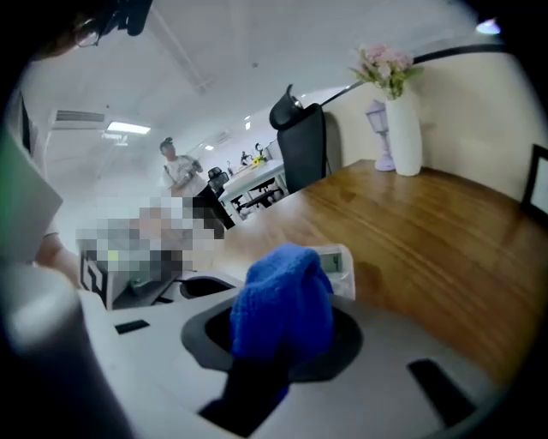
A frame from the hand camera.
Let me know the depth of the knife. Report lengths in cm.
This photo doesn't show any knife.
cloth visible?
Yes
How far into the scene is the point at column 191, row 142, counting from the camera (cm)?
300.3 cm
